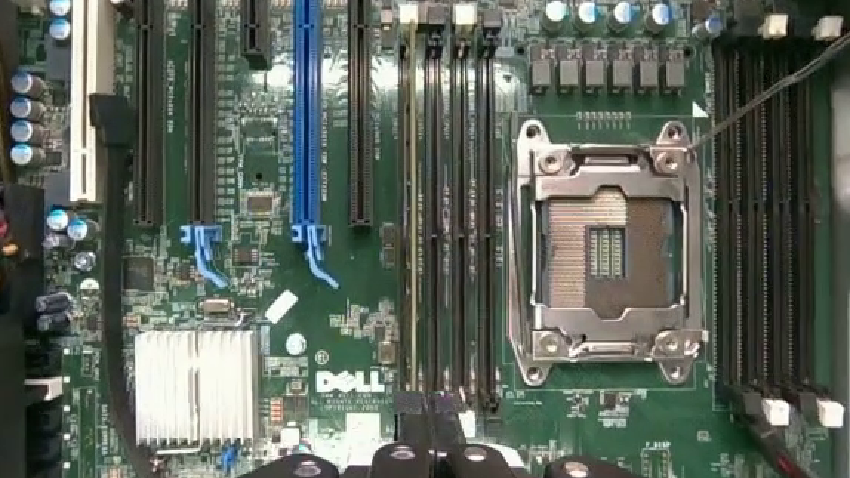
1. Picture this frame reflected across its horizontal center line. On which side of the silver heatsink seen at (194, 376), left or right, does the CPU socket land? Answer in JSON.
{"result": "right"}
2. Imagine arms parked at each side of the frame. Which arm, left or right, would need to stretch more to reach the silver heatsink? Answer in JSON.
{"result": "right"}
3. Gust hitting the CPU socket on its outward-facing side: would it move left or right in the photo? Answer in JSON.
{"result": "left"}
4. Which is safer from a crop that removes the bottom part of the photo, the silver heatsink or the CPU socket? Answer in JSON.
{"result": "the CPU socket"}
